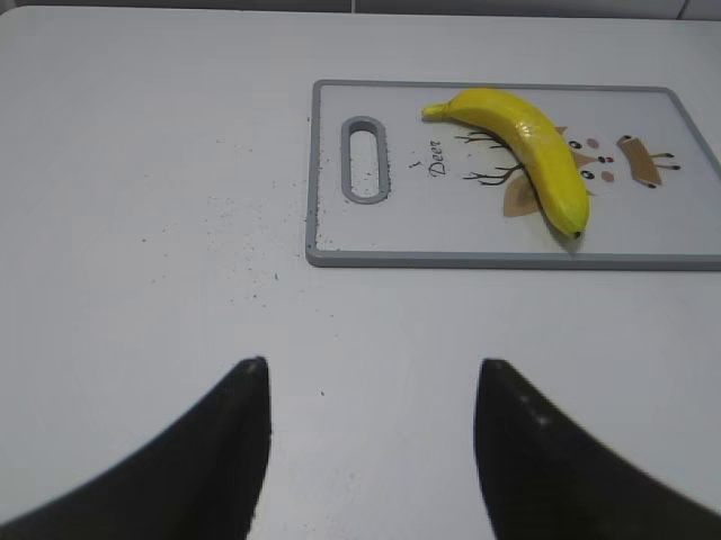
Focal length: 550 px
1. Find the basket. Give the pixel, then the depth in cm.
not found
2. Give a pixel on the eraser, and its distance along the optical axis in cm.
no eraser visible
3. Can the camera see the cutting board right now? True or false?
true
